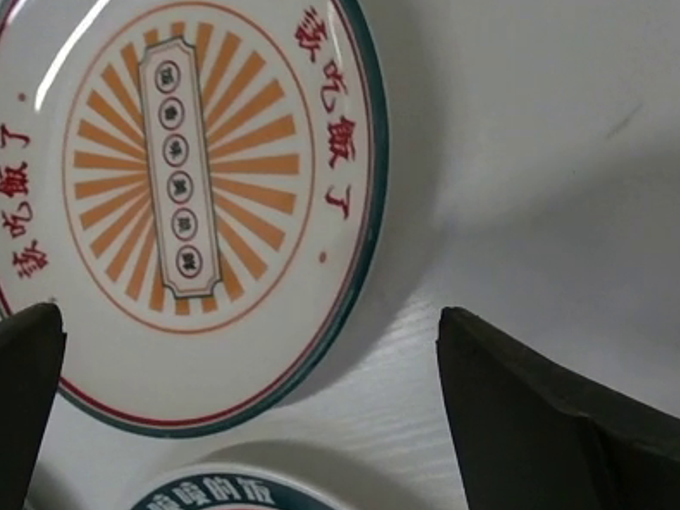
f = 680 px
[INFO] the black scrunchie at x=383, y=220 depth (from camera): no black scrunchie in view
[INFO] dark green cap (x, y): not in this picture
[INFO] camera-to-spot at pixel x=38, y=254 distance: 28 cm
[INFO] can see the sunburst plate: yes
